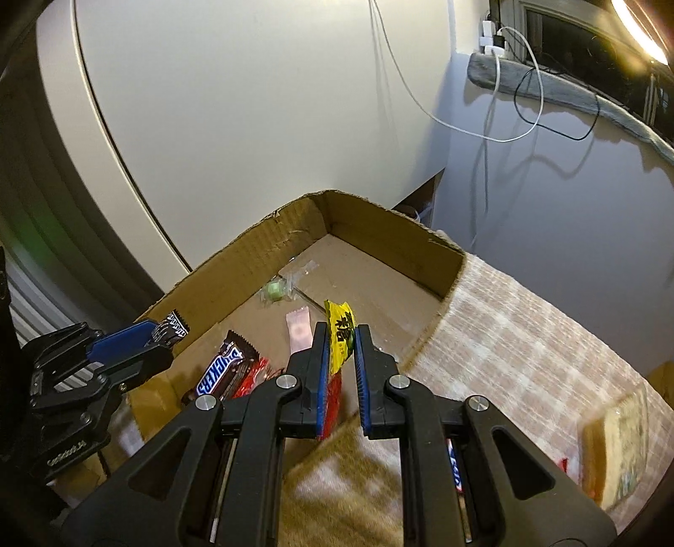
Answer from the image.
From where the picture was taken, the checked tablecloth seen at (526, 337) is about 182 millimeters away.
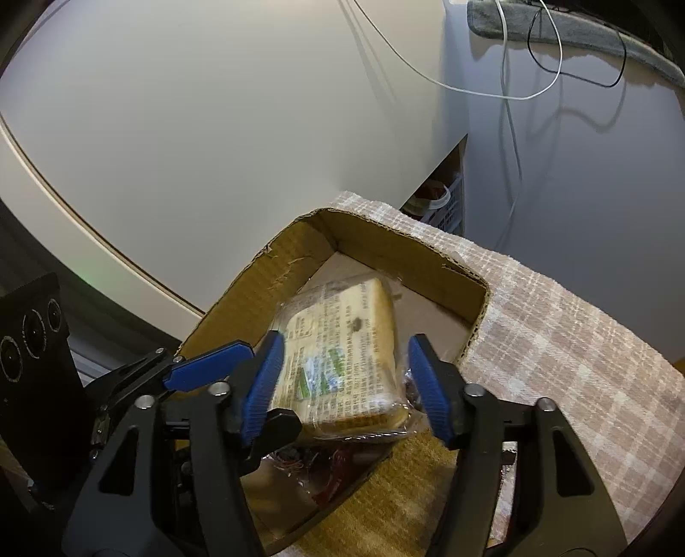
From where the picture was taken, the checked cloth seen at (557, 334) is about 148 millimeters away.
